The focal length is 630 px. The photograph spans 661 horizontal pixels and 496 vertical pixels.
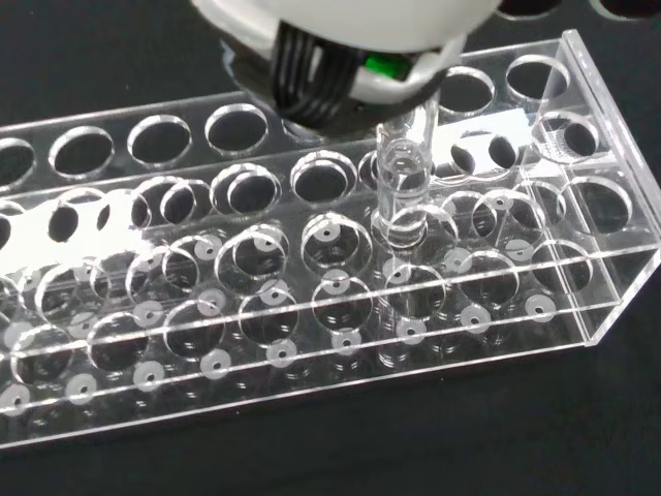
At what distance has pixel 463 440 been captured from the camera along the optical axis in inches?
8.41

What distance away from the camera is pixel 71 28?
0.332 meters

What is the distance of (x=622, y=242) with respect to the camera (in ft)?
0.551

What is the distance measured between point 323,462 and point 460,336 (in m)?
0.066

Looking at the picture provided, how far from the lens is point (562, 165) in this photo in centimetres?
18.9

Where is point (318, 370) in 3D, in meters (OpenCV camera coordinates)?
(-0.005, 0.044, 0.228)

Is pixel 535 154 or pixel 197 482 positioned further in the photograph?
pixel 197 482

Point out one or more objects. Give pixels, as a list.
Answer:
- clear rack (577, 257)
- clear test tube (401, 186)

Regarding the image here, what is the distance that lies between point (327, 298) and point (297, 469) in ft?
0.239

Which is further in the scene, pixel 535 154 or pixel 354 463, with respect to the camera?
pixel 354 463

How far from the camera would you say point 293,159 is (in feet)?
0.633

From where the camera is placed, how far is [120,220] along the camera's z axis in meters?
0.186

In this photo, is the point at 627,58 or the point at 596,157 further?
the point at 627,58

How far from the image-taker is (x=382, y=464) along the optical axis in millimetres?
211

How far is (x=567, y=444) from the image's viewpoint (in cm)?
21.1

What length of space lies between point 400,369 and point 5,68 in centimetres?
24.9

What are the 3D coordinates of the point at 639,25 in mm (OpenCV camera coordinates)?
(149, -109, 311)

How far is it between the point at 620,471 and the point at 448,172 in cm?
11.3
